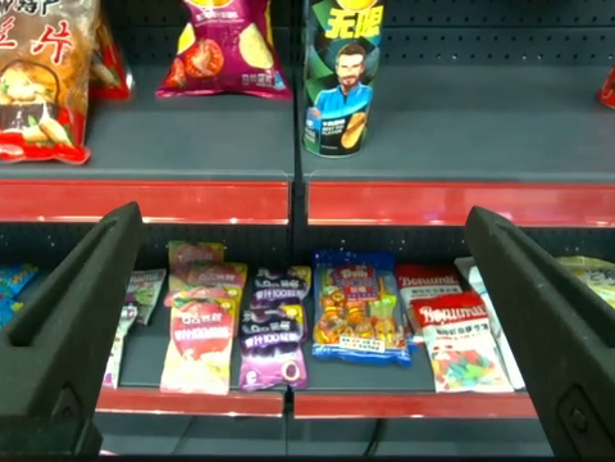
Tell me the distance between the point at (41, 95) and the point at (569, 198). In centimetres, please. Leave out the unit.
51.3
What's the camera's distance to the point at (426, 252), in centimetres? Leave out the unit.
89.6
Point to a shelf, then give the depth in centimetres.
(186, 141), 43.9 centimetres
